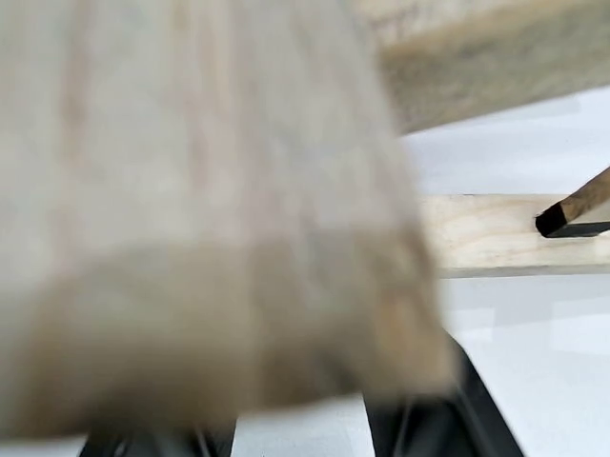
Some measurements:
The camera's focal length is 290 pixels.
Along the camera's viewing axis, how much farther is the point at column 455, row 162 than the point at column 206, row 368, in cm? 10.4 centimeters
Estimate, in the real 3D scene, the distance from the point at column 253, row 379 to the point at column 66, row 391. Give it in cm. 4.1 centimeters
What is the distance between the camera and the point at column 66, row 391, in cm? 6.3 centimeters
What distance is the point at column 572, row 442 from the camera at, in cm? 12.2 centimeters
Camera distance of the point at column 501, row 293, in cm? 14.2 centimeters
